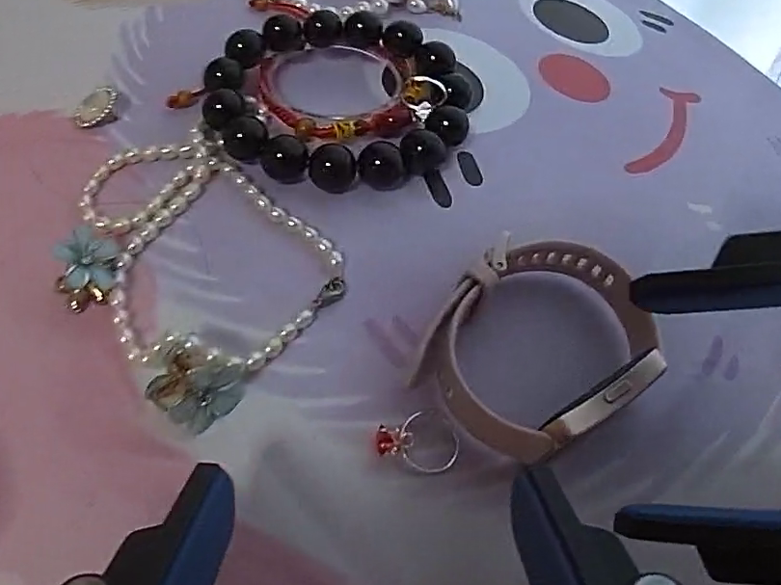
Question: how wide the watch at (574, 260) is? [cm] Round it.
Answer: ~5 cm

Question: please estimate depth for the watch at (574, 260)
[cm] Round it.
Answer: ~17 cm

